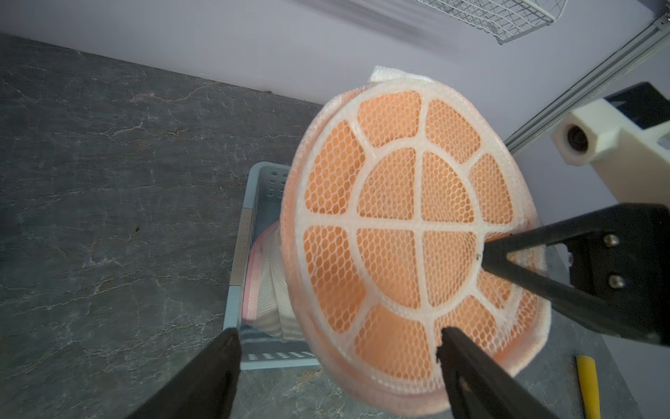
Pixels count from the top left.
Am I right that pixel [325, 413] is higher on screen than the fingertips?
No.
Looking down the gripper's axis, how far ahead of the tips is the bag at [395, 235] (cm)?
4.8 centimeters.
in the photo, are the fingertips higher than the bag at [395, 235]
No.
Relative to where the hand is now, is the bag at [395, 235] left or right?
Right.
